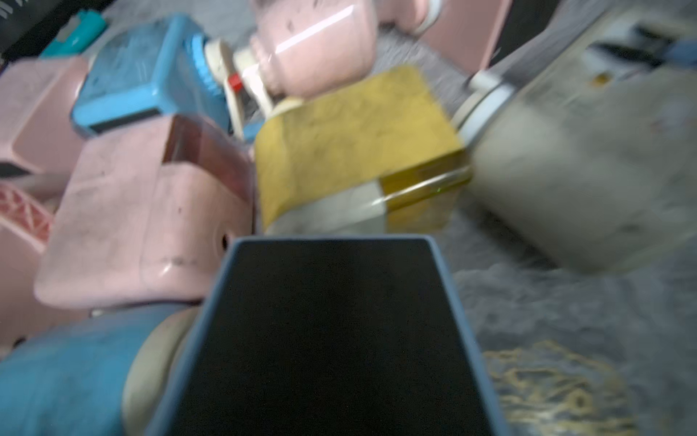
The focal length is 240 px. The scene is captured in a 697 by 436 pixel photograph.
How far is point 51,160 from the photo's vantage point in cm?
14.4

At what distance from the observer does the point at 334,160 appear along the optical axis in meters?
0.09

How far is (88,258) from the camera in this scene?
0.09m

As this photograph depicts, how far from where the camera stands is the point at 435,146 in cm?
8.6

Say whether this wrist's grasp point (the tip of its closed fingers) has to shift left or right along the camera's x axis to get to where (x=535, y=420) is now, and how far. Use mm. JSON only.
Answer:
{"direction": "right", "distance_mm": 71}

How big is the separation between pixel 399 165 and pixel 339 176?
0.85 inches

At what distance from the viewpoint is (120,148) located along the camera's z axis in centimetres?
10.7

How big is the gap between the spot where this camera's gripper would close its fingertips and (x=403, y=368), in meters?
0.06

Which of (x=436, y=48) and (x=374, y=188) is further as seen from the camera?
(x=436, y=48)

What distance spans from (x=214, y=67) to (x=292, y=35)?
0.06m

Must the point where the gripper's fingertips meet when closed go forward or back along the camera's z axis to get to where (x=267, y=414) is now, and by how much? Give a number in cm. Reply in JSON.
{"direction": "back", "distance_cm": 5.7}

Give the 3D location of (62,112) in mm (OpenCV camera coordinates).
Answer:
(-167, -58, 147)

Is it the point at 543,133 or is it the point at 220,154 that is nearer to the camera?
the point at 543,133

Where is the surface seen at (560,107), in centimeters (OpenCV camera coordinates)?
(7.7, -3.5, 8.5)

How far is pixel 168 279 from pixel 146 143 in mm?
60

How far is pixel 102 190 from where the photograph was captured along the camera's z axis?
100 millimetres

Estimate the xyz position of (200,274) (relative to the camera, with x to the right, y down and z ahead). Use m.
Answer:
(-0.052, 0.020, 0.091)

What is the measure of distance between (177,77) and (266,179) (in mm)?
87

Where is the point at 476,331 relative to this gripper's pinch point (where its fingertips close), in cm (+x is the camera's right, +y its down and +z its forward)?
(5.7, -0.5, 0.7)

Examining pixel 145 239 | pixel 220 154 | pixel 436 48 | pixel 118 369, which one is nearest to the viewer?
pixel 118 369

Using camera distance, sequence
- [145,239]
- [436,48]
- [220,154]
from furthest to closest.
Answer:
1. [436,48]
2. [220,154]
3. [145,239]

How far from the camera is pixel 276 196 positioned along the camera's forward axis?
9.2 centimetres

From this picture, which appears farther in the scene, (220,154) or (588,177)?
(220,154)

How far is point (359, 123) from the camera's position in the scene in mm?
96

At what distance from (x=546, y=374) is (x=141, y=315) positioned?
146mm

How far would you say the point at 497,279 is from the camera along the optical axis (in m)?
0.11

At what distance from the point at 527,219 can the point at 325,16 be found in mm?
128
